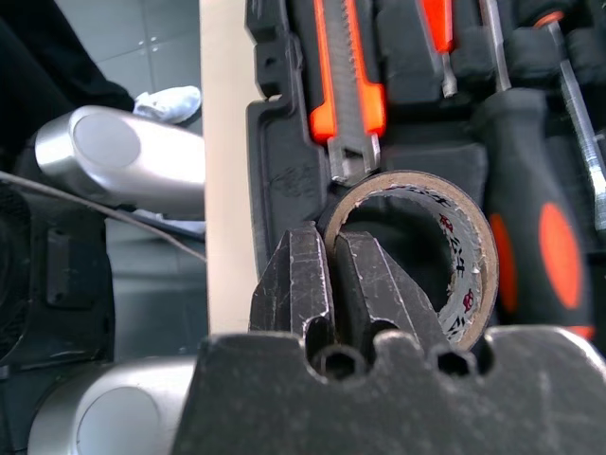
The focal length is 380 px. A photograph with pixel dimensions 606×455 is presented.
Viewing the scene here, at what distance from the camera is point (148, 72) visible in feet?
3.42

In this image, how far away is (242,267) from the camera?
0.15 metres

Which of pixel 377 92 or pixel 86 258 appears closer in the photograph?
pixel 377 92

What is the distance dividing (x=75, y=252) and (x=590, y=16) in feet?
1.07

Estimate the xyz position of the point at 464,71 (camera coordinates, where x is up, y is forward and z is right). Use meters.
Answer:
(0.059, 0.144, 0.063)

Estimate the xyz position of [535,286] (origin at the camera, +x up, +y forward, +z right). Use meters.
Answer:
(-0.019, 0.116, 0.073)

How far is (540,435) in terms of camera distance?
1.57 inches

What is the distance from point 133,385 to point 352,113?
0.25 metres

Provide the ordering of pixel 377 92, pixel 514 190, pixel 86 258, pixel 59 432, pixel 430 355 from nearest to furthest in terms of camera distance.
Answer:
1. pixel 430 355
2. pixel 514 190
3. pixel 377 92
4. pixel 59 432
5. pixel 86 258

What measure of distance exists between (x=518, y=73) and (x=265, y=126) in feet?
0.32

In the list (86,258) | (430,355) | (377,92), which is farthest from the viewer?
(86,258)

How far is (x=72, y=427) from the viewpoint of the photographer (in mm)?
243

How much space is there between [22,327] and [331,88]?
24.1 cm

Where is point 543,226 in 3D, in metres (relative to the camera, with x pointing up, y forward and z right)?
(0.000, 0.119, 0.078)

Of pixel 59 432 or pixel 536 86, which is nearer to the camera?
pixel 536 86

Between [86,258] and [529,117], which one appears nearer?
[529,117]

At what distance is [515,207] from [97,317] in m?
0.29

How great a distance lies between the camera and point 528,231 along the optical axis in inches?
4.71

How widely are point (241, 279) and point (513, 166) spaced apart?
10.5cm

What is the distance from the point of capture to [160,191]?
0.35 m

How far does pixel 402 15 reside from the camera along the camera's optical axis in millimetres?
153

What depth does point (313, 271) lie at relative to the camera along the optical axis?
2.80 inches

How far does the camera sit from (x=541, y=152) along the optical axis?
0.13 metres
